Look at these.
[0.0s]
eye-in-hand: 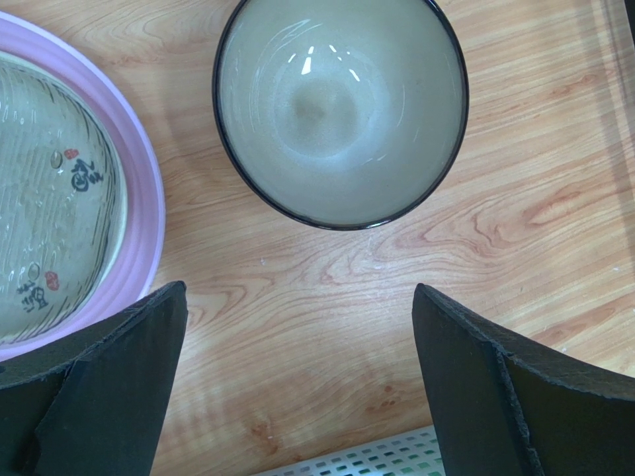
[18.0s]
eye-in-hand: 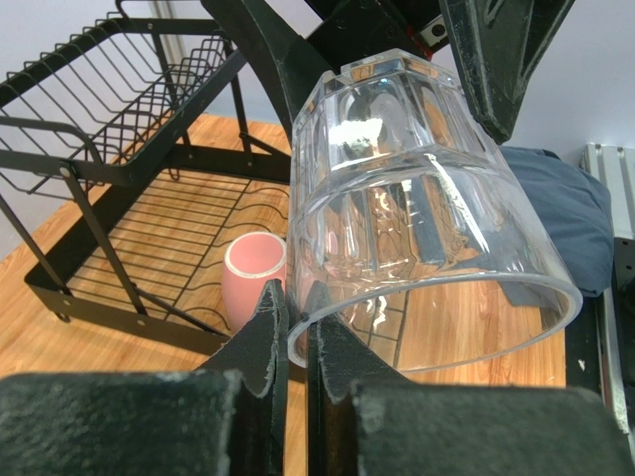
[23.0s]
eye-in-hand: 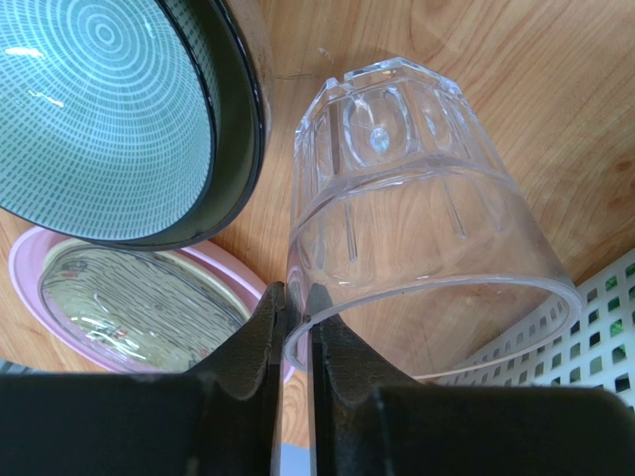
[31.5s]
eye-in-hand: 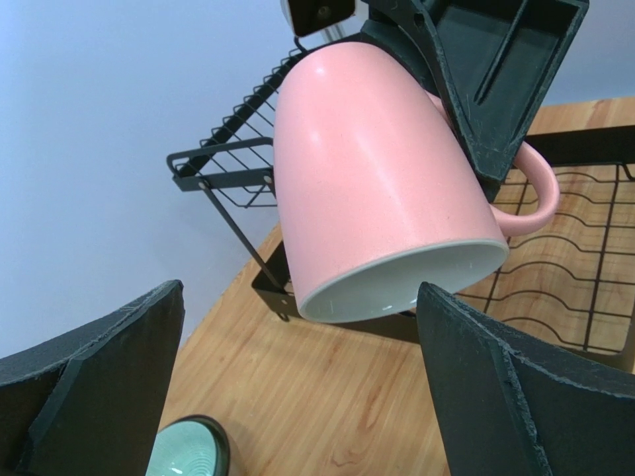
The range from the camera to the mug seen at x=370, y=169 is 14.8 centimetres.
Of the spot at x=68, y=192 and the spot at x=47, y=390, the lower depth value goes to the spot at x=47, y=390.
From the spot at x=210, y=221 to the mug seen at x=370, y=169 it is 56.1 centimetres.
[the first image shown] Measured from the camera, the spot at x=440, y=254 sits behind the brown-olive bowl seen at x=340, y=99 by 3.9 centimetres.
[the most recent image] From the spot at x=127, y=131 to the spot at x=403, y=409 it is 48.3 centimetres.
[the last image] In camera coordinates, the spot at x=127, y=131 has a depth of 56.7 centimetres.
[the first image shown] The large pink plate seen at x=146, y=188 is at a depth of 22.6 centimetres.
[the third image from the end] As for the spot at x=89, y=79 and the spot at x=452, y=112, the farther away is the spot at x=89, y=79.
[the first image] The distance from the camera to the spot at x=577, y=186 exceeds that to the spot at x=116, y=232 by 9.5 centimetres.
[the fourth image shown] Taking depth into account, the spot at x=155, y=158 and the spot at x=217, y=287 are 22.6 centimetres apart.
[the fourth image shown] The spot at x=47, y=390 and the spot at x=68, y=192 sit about 52.8 centimetres from each other.
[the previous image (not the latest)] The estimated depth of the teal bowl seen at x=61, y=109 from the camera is 16.7 centimetres.
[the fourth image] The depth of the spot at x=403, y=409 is 42.6 centimetres.
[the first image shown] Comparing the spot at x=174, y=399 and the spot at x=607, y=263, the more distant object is the spot at x=607, y=263.
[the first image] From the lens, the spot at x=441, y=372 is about 11.8 centimetres away.
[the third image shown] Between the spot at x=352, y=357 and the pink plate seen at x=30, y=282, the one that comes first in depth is the spot at x=352, y=357.
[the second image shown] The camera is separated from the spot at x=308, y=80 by 19.8 centimetres.
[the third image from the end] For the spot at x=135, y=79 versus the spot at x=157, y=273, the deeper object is the spot at x=135, y=79.
